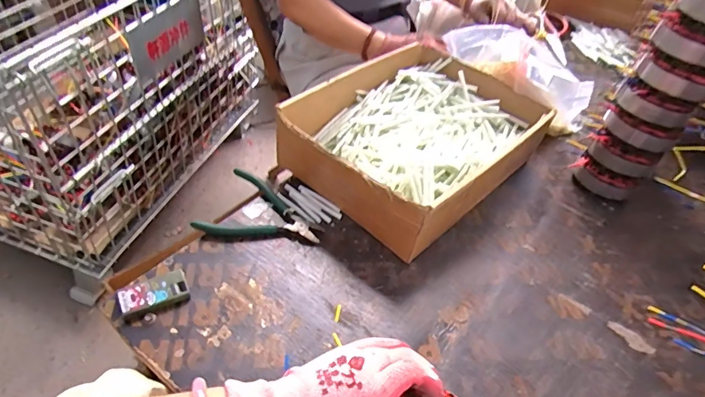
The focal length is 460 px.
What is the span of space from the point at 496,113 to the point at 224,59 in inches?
32.09

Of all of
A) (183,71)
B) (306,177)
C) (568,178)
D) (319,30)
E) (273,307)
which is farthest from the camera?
(183,71)

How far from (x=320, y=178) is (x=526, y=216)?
0.913 feet

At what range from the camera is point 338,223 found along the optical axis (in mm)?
570

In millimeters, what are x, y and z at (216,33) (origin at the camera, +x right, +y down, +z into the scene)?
(-347, -420, 1158)

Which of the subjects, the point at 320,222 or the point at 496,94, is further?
the point at 496,94

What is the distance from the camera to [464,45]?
722 mm

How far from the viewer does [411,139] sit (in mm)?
634

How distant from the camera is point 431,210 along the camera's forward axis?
484 millimetres

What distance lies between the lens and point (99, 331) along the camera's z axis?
1.03 metres

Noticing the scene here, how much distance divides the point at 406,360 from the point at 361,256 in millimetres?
197

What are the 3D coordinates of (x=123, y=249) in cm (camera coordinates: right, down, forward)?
(-53.1, 12.0, 103.7)

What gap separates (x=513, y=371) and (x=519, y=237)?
19.1 centimetres

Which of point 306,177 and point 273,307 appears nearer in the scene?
point 273,307

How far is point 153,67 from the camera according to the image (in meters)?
0.95

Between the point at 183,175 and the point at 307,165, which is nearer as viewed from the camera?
the point at 307,165

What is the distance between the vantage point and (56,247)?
0.97 m

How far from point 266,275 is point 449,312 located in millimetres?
202

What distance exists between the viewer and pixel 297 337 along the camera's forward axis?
454 mm

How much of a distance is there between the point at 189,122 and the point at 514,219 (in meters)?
0.86

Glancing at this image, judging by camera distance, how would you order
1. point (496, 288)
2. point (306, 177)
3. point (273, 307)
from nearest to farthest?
point (273, 307) < point (496, 288) < point (306, 177)

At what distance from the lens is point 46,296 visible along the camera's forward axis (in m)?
1.05

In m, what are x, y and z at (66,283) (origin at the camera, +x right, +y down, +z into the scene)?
(-0.680, 0.202, 1.051)
